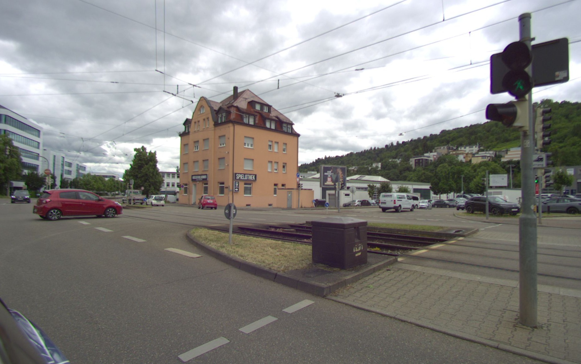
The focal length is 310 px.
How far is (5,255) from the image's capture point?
7000 mm

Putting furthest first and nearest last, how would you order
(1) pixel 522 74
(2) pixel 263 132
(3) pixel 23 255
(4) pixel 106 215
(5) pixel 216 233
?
(2) pixel 263 132 → (4) pixel 106 215 → (5) pixel 216 233 → (3) pixel 23 255 → (1) pixel 522 74

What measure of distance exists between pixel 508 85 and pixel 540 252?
6.47 metres

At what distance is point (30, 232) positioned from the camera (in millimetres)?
10917

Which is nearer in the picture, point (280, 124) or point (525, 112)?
point (525, 112)

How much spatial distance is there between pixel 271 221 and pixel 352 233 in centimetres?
629

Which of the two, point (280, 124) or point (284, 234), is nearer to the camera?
point (284, 234)

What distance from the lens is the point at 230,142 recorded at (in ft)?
142

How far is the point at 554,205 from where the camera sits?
94.8 feet

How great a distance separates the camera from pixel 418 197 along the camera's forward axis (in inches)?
1757

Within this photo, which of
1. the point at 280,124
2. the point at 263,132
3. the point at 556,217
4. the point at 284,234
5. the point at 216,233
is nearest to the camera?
the point at 216,233

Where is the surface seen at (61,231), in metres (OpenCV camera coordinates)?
(-8.41, 1.77, 11.17)

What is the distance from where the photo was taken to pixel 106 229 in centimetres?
1184

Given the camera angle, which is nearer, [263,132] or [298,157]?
[263,132]

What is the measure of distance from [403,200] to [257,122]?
2505cm

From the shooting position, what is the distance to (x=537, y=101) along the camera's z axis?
335 cm

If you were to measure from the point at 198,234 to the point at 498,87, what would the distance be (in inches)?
339

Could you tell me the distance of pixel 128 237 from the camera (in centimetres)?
965

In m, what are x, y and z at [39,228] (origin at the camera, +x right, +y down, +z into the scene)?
(-9.97, 1.78, 12.06)

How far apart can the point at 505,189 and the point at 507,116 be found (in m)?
44.9

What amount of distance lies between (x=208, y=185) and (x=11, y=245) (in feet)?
126

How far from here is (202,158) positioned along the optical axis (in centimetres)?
4774

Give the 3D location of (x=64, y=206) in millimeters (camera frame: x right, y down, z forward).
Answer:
(-10814, 1146, 14573)
